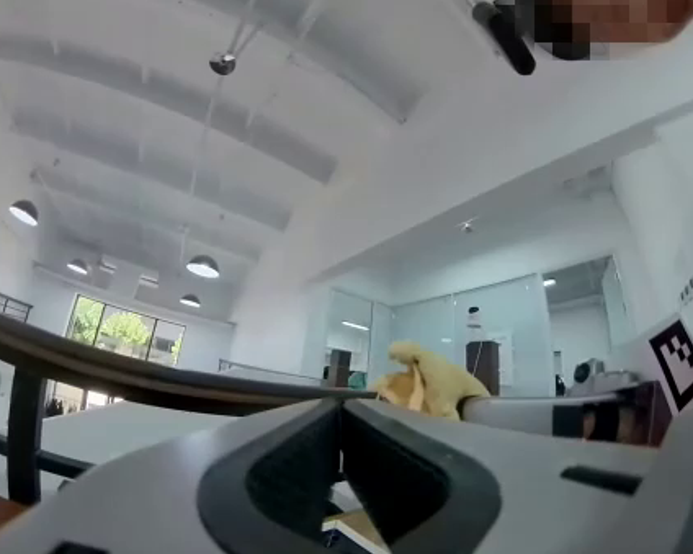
[INFO] the spot at pixel (285,188) z distance from camera: 3.9 m
[INFO] distance camera to the spot at pixel (133,245): 4.9 m
[INFO] distance from camera to the spot at pixel (203,79): 2.2 m
[INFO] farther target (the spot at pixel (393,209), the spot at pixel (298,312)): the spot at pixel (298,312)
[INFO] lens-to-spot at pixel (131,198) distance: 3.7 m
[INFO] the spot at pixel (164,391) camera distance: 0.4 m
